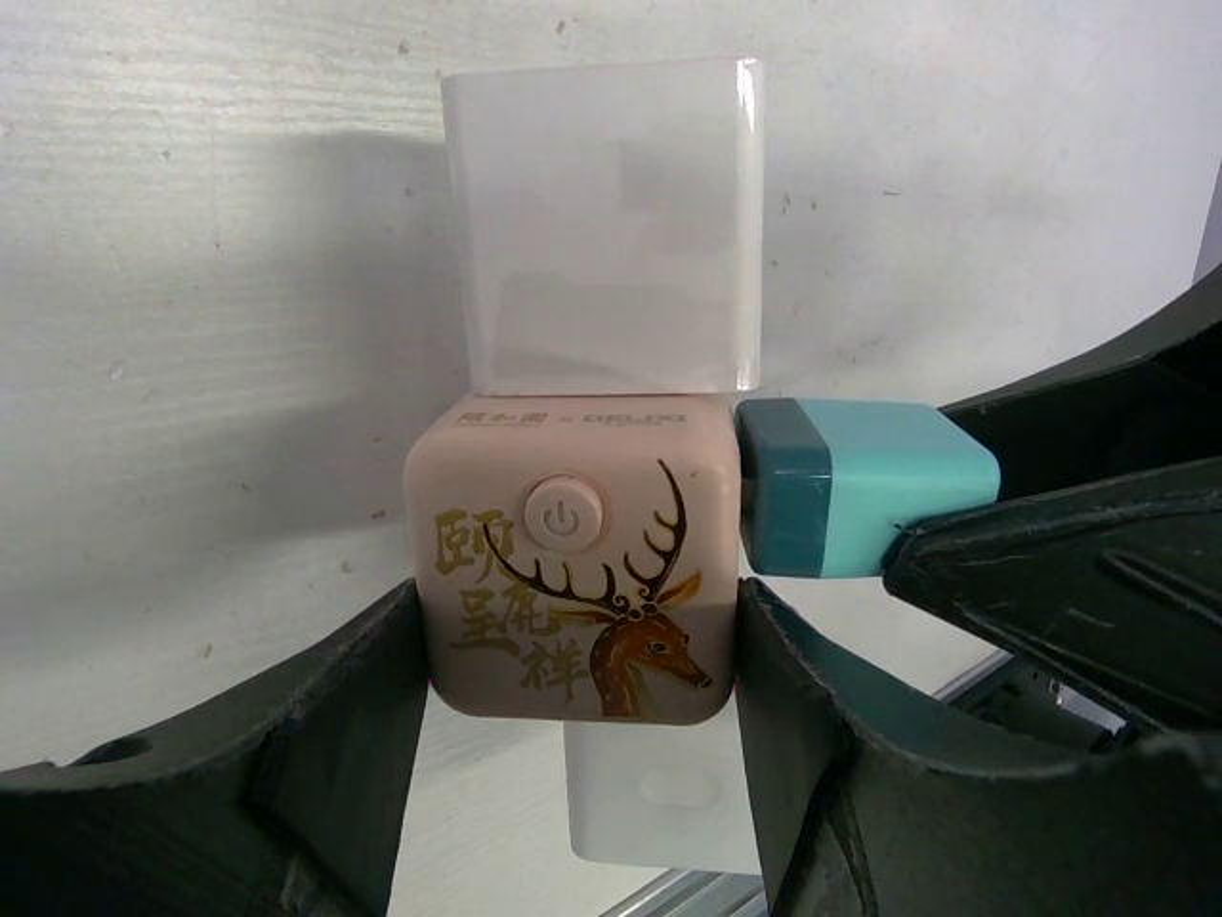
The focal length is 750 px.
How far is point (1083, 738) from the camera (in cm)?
43.1
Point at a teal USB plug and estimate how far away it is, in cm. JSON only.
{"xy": [837, 472], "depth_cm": 13.1}
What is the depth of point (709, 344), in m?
0.133
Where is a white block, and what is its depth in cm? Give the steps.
Location: (608, 182)
Edges: (602, 67), (606, 392)
Span in the image = sqrt((606 - 602)^2 + (392 - 67)^2) = 325 px
Actual span: about 5.4 cm
Depth = focal length * actual span / span in the image = 750 * 5.4 / 325 = 12.5 cm
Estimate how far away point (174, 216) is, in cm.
14.9
